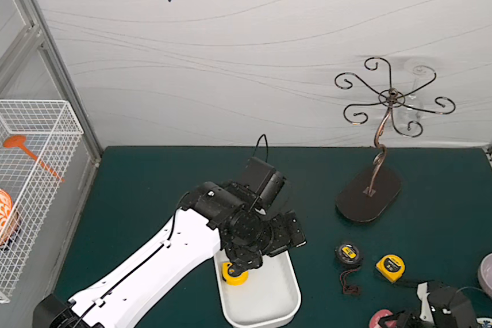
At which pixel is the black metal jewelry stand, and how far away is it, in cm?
(369, 197), 111.0 cm
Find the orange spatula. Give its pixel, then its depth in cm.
(12, 140), 79.2 cm
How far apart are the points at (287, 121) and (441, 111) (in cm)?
45.6
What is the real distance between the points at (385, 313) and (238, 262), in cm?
35.7
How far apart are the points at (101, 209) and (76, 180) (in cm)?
15.3
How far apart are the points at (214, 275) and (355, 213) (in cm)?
40.0
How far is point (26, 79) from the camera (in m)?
0.932
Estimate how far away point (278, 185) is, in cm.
64.0
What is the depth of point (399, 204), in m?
1.117
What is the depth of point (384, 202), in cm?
108.9
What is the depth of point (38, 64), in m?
0.987
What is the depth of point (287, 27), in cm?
98.8
